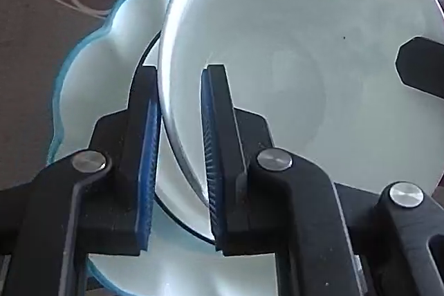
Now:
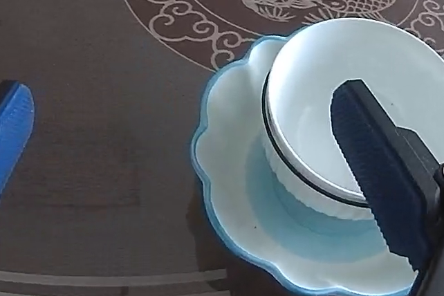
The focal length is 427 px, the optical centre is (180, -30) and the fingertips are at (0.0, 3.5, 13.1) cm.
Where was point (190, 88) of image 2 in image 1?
[41, 42]
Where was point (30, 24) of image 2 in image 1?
out of view
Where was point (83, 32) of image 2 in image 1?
out of view
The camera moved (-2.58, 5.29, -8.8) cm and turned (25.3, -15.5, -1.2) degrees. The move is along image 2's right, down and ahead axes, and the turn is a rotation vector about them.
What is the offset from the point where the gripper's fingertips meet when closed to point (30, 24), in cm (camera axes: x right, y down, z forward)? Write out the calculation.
Same point in image 1: out of view, so can't triangulate
Depth ≈ 35.0 cm
Right of the camera ≈ -12.9 cm
Down from the camera ≈ 4.7 cm
From the fingertips = (right, down, depth) - fingertips = (-12.9, 4.7, 35.0) - (0.0, 3.5, 13.1) = (-12.9, 1.2, 21.9) cm
Would the fingertips close on that exact spot? no
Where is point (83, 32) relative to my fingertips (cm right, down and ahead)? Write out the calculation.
Same point in image 1: out of view, so can't triangulate
Depth ≈ 34.4 cm
Right of the camera ≈ -8.0 cm
Down from the camera ≈ 5.2 cm
From the fingertips = (right, down, depth) - fingertips = (-8.0, 5.2, 34.4) - (0.0, 3.5, 13.1) = (-8.0, 1.7, 21.3) cm
Would the fingertips close on that exact spot? no
